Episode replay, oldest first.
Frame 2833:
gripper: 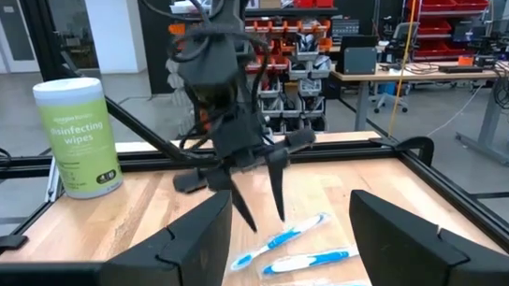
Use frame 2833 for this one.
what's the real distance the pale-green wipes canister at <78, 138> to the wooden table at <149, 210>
175 mm

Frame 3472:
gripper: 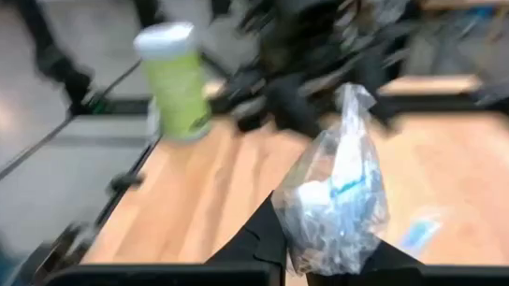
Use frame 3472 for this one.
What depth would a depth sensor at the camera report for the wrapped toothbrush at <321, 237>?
67 mm

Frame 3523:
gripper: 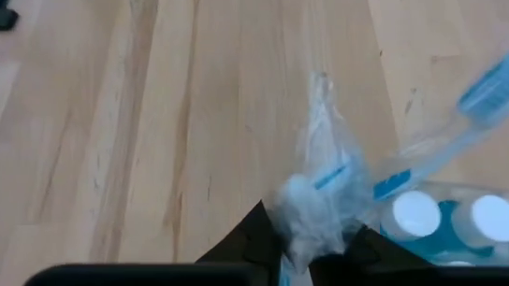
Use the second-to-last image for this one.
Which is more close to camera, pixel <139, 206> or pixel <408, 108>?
pixel <139, 206>

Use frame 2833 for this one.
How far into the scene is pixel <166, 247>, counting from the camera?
63 mm

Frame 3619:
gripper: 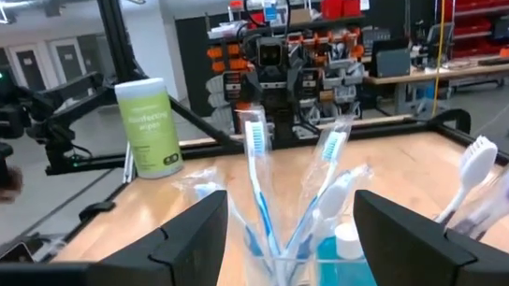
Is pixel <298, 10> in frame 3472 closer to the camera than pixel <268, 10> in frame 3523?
yep

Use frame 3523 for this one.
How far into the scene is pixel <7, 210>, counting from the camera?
257 mm

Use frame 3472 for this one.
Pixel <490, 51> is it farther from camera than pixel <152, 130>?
yep

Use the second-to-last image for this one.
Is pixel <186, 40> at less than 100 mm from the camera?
nope

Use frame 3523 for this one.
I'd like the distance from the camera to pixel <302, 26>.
315 mm

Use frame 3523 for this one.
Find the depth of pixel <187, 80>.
298 mm

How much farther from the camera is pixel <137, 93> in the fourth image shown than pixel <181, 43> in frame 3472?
86 mm

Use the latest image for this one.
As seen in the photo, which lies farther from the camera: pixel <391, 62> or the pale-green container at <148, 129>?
pixel <391, 62>

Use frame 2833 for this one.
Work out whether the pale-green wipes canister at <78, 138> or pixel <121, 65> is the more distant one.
pixel <121, 65>

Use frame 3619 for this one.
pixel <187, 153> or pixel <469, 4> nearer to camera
pixel <187, 153>

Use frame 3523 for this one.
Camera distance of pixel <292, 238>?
78 mm

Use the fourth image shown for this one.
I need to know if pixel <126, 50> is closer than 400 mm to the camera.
nope

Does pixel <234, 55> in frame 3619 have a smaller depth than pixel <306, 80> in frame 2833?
nope

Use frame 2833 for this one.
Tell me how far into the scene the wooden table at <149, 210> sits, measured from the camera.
531 mm

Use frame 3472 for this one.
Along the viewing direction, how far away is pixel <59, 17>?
5297 mm

